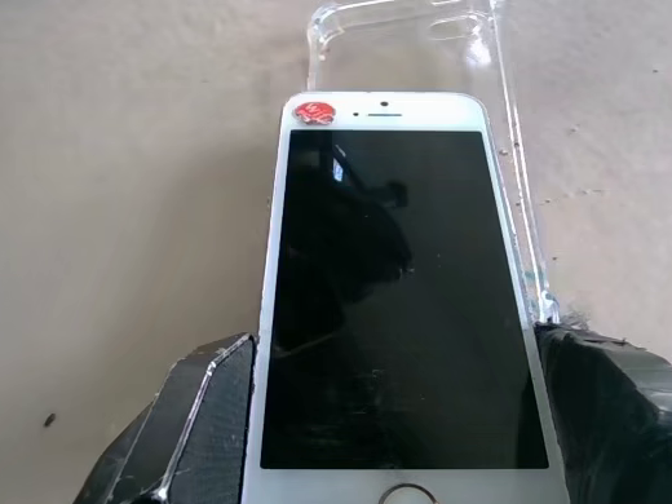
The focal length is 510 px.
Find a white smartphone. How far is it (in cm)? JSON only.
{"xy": [402, 451], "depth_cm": 9.0}
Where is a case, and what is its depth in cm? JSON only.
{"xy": [383, 44], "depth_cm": 16.8}
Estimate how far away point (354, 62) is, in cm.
16.6
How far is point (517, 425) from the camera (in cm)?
9.1
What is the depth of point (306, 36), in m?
0.174
